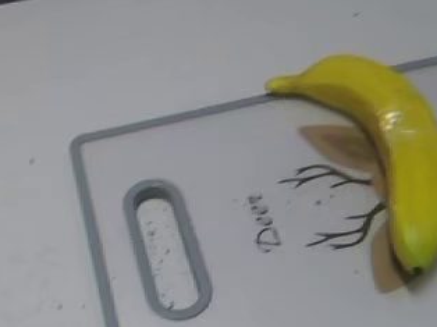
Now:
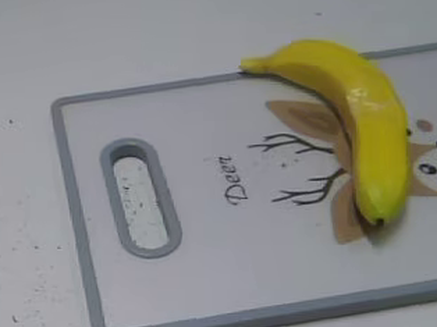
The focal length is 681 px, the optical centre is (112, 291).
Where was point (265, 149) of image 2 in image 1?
[297, 184]
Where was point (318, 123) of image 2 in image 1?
[353, 149]
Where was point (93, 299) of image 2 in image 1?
out of view
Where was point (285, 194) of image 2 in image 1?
[321, 236]
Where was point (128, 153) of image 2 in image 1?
[153, 195]
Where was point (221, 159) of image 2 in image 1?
[251, 199]
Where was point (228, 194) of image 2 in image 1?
[260, 239]
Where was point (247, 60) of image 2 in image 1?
[274, 80]
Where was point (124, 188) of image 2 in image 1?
[149, 234]
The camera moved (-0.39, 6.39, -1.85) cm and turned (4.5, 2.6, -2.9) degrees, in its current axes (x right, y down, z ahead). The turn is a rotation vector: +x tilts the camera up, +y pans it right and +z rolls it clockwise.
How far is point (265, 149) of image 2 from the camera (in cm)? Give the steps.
In image 1: (297, 184)
Lens distortion: small
With the camera's turn undone = (297, 184) rotated by (-4.5, -2.6, 2.9) degrees = (266, 248)
Parallax in y = 248 - 149 = 99 px
Pixels from centre = 248 - 291 = -43 px
Depth = (focal length * move down - pixels from centre * move ahead) / parallax = (681 * 6.39 - (-43) * (-1.85)) / 99 = (4351.59 - 79.55) / 99 = 4272.04 / 99 = 43.2 cm
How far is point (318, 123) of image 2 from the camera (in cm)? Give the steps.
In image 1: (353, 149)
Lens distortion: small
With the camera's turn undone = (353, 149) rotated by (-4.5, -2.6, 2.9) degrees = (321, 217)
Parallax in y = 217 - 123 = 94 px
Pixels from centre = 217 - 291 = -74 px
Depth = (focal length * move down - pixels from centre * move ahead) / parallax = (681 * 6.39 - (-74) * (-1.85)) / 94 = (4351.59 - 136.9) / 94 = 4214.69 / 94 = 44.8 cm
